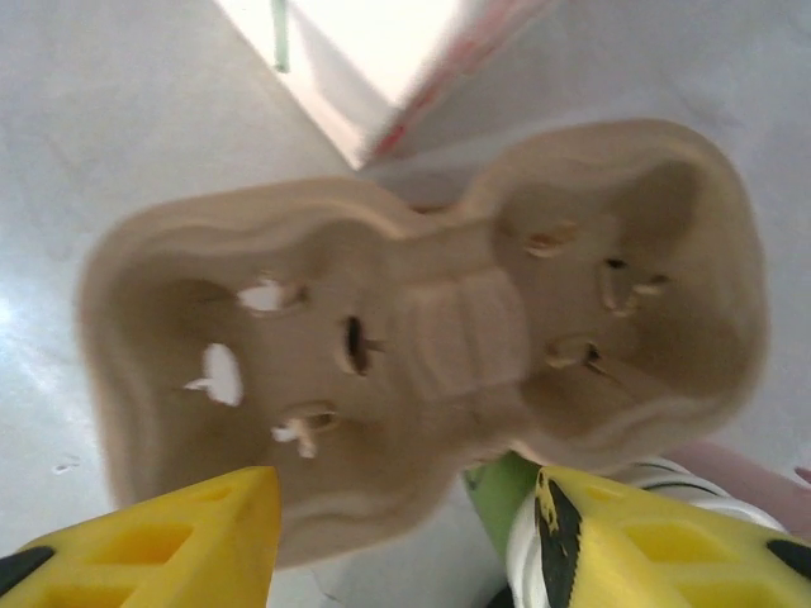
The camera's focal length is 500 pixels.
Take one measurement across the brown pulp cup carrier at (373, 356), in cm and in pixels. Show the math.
True size ~ 20.7 cm
Endpoints: (97, 408), (762, 285)
Size in the image = sqrt((762 - 97)**2 + (408 - 285)**2) = 676 px
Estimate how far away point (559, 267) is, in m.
0.202
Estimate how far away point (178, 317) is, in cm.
15.6
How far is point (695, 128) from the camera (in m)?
0.293
